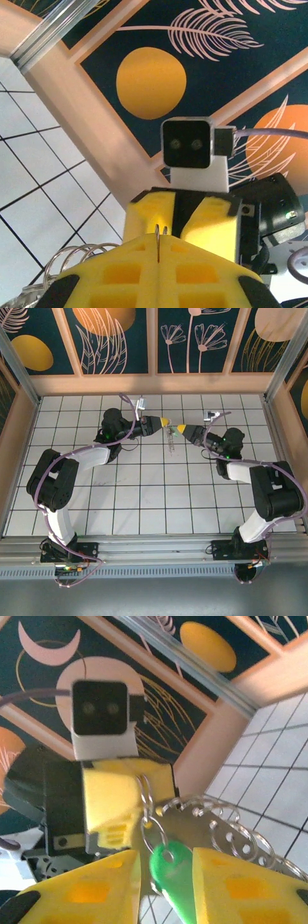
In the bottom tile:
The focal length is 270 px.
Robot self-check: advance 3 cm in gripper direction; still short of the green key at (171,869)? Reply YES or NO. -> NO
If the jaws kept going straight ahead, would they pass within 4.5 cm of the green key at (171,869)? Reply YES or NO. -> YES
